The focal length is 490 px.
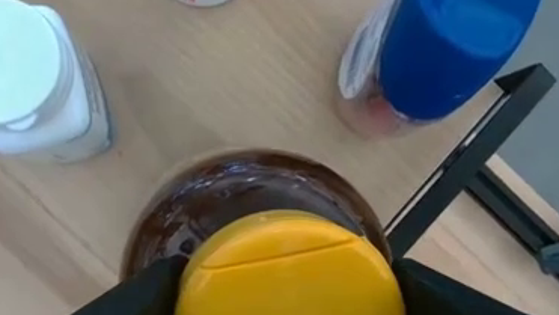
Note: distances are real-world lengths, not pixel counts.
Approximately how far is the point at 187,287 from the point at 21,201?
1.045ft

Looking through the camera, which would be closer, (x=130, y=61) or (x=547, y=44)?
(x=130, y=61)

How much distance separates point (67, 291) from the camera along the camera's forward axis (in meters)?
0.35

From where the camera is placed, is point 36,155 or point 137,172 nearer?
point 36,155

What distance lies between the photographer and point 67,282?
1.161 ft

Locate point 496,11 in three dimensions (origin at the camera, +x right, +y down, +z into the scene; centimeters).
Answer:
(6.9, -4.6, 16.4)

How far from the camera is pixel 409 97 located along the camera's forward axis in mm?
176

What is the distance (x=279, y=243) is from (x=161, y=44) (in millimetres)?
170

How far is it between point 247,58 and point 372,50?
7.3cm

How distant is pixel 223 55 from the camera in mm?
239

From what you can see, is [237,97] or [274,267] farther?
[237,97]

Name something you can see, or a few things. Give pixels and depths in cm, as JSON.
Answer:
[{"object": "blue-capped bottle", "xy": [443, 24], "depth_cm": 16.1}]

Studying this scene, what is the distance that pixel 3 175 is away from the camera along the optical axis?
0.35 meters

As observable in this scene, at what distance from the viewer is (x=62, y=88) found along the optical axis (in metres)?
0.15

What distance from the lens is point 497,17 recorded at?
0.537 ft

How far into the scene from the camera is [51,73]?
146 mm

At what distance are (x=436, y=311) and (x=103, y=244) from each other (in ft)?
0.57

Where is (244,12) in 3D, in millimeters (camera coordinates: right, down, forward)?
(-17, -70, 243)
